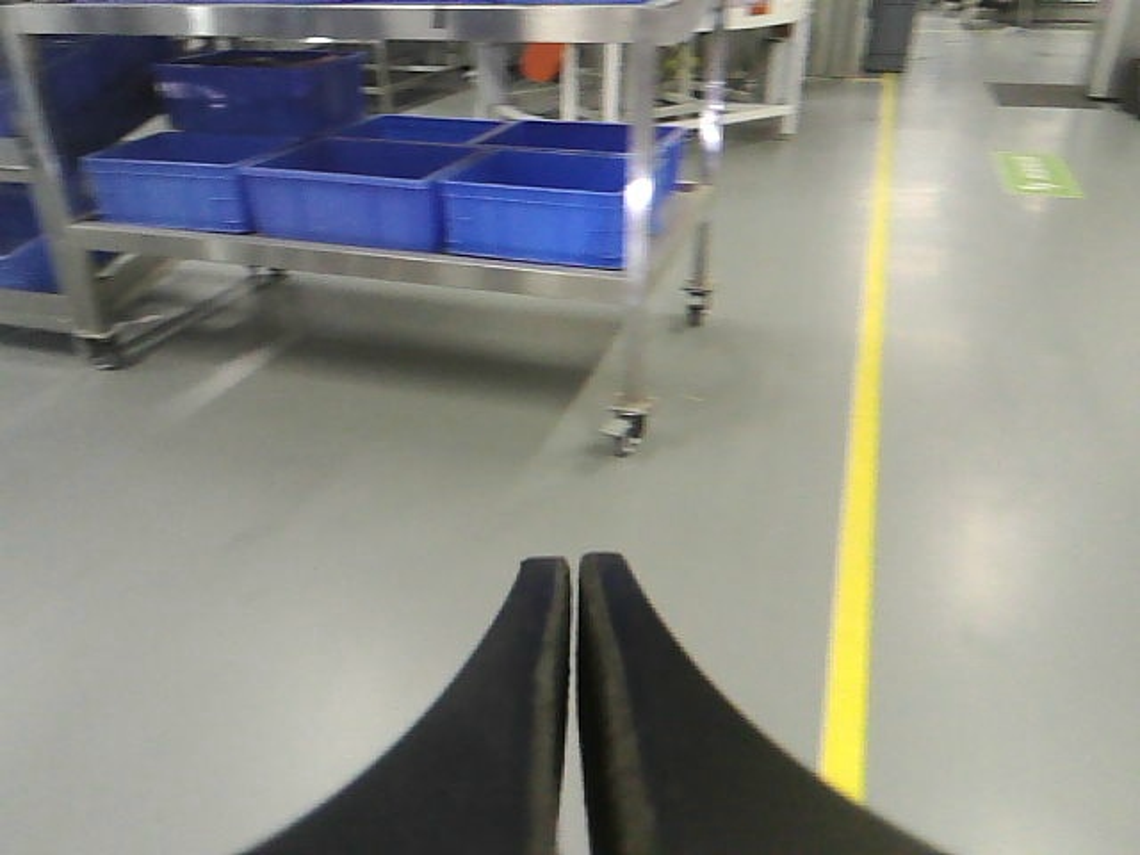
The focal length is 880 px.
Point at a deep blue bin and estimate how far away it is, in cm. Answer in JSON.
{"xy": [275, 93], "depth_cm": 229.5}
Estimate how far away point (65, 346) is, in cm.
247.2
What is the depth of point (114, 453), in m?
1.97
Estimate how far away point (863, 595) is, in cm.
134.5
